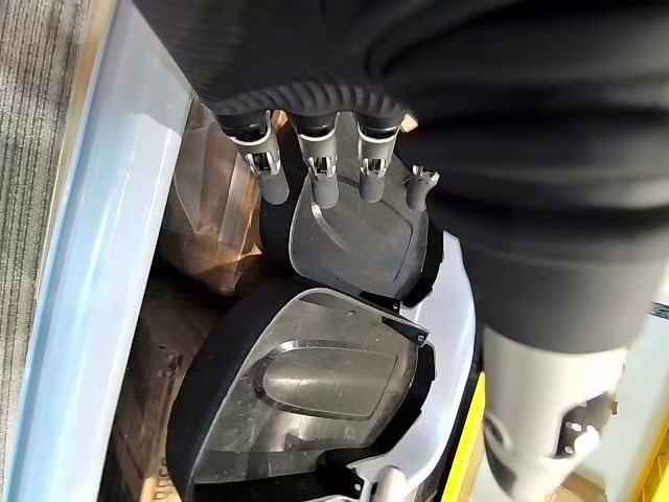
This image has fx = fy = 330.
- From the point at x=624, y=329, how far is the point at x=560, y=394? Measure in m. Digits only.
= 0.016
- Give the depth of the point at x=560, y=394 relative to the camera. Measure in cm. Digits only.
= 6.1
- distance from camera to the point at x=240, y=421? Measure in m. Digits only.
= 0.252
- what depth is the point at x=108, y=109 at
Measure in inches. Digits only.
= 5.0
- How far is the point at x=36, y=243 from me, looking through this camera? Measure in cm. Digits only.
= 55.6
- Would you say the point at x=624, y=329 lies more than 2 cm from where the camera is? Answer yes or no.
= yes
